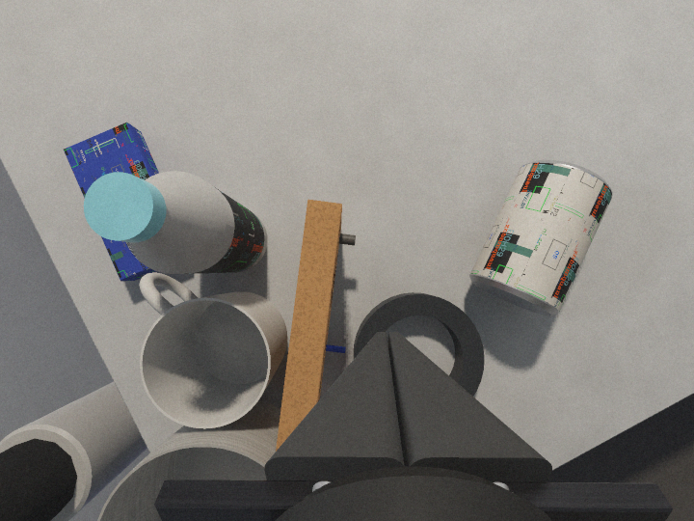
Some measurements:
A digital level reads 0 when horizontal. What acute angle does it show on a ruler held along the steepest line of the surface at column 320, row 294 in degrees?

0 deg

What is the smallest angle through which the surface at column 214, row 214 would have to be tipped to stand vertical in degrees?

24 deg

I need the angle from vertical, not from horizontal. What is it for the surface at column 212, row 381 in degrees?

2 deg

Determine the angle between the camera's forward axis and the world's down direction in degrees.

2 deg

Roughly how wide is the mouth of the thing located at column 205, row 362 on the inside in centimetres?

8 cm

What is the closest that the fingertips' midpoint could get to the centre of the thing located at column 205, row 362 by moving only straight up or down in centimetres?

11 cm

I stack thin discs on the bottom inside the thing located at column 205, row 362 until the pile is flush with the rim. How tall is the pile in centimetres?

9 cm

